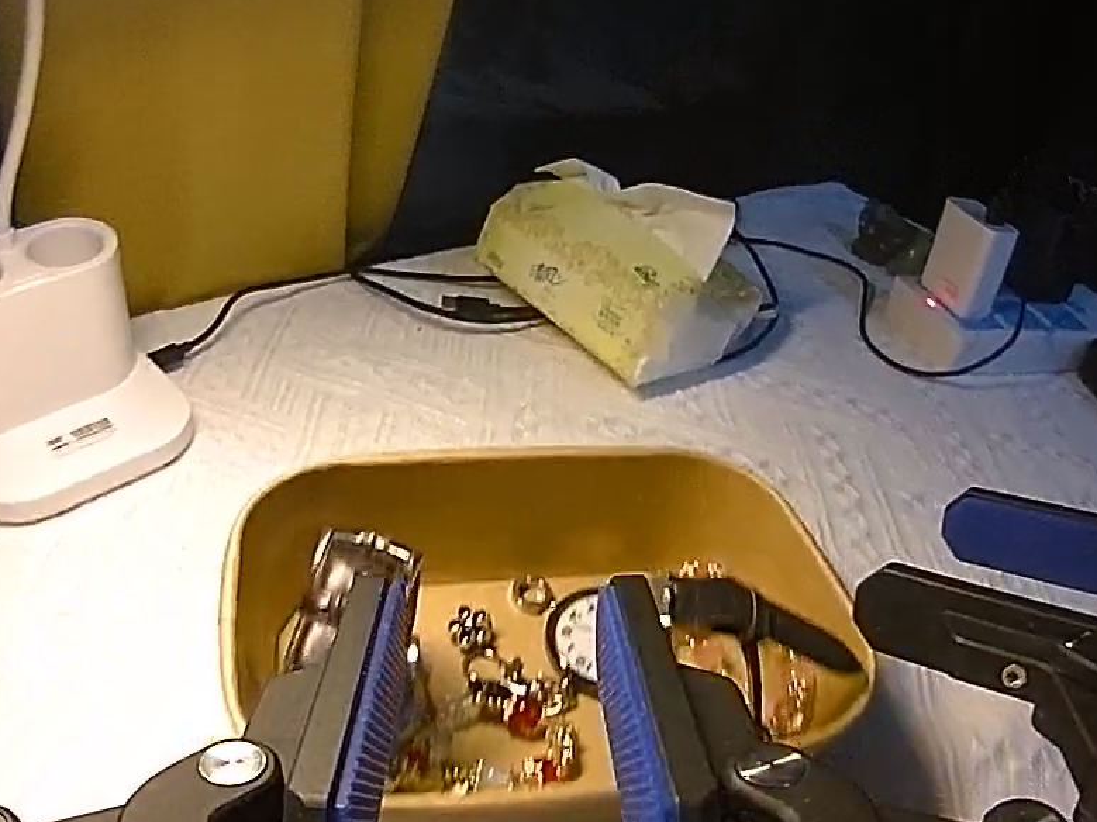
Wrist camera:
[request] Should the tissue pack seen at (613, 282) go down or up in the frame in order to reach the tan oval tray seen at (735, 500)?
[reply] Down
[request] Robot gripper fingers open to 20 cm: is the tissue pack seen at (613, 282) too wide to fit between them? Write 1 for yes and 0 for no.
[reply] 0
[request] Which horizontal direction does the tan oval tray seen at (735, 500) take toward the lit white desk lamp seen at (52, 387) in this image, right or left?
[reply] Left
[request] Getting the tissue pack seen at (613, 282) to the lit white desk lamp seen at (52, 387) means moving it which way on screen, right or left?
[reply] Left
